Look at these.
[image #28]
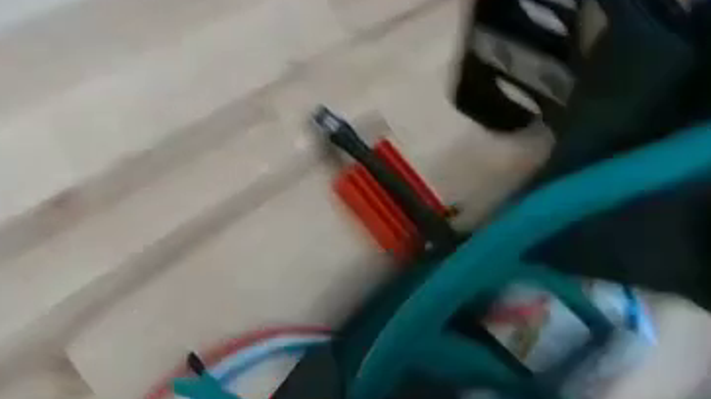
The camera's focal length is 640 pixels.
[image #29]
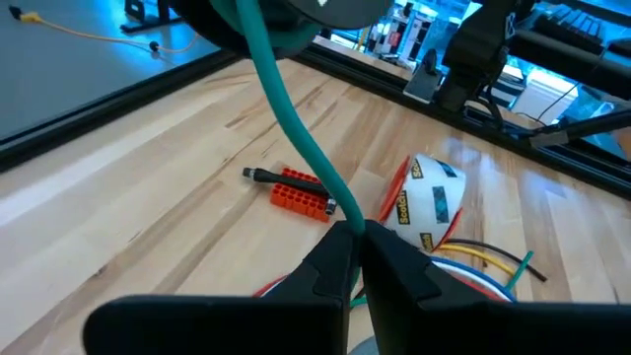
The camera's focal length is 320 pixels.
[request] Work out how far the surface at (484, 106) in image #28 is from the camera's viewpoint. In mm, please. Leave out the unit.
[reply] 254
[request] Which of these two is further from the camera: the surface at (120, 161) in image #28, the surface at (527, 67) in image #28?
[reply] surface at (120, 161) in image #28
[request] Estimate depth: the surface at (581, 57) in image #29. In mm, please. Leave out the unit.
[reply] 709
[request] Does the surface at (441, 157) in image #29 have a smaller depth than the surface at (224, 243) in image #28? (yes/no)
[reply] no
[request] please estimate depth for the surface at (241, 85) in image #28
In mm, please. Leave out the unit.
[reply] 367
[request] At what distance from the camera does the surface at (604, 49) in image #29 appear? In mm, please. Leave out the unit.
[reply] 714
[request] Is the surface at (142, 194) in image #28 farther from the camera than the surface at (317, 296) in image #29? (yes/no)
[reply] yes
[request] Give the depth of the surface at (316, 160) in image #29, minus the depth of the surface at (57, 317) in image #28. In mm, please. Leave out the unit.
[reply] -183
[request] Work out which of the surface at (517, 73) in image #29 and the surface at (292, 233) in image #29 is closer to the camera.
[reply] surface at (292, 233) in image #29
